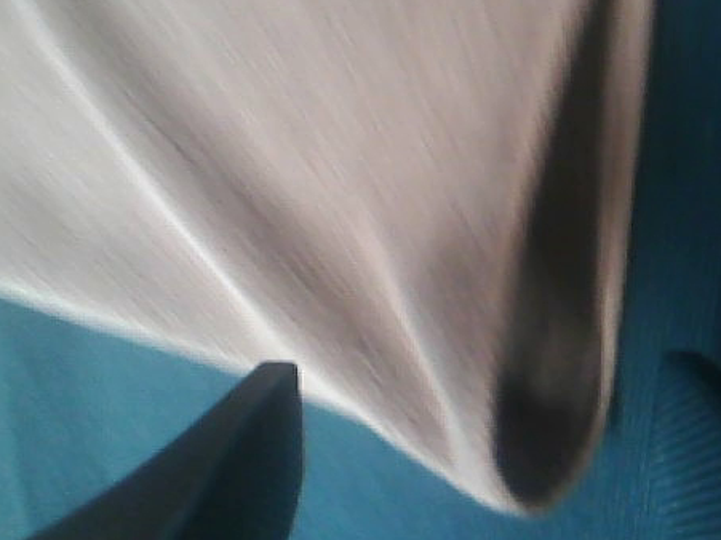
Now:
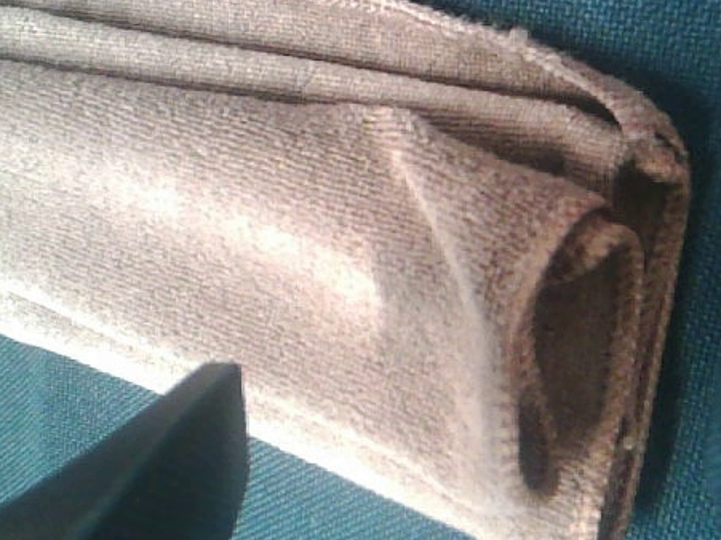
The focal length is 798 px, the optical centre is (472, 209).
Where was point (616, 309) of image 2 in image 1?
moved
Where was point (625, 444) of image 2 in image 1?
moved
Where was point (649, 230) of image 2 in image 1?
moved
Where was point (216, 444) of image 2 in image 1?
on the gripper
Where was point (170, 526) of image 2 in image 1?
on the gripper
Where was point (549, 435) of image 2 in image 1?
moved
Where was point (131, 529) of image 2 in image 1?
on the gripper
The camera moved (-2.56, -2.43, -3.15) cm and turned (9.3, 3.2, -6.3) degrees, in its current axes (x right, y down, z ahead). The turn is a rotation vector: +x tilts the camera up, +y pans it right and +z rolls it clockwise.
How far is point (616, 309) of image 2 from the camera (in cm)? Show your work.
Match in image 1: it moved, so can't triangulate
Depth by eye ≈ 13.6 cm
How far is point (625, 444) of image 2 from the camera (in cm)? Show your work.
Match in image 1: it moved, so can't triangulate
Depth by eye ≈ 14.2 cm
